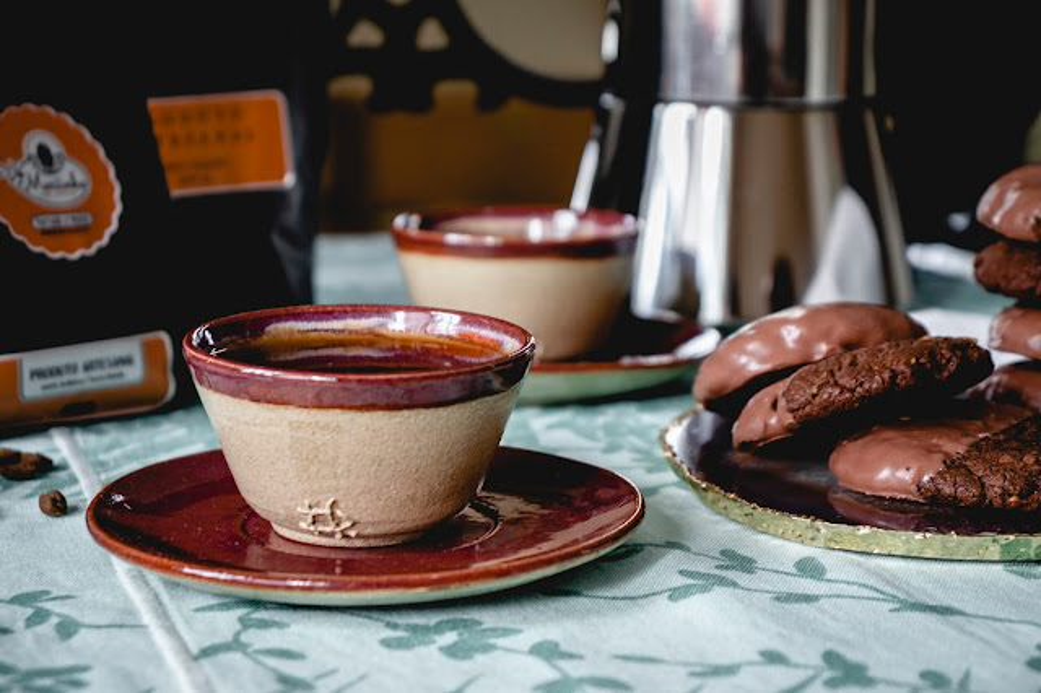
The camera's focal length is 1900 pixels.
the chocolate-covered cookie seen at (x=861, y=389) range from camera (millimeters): 500
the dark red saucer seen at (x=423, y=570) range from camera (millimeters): 447
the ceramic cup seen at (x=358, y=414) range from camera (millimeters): 448
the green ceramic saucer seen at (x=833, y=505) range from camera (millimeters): 504
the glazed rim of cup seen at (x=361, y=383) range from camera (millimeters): 445
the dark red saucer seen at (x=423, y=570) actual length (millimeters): 134
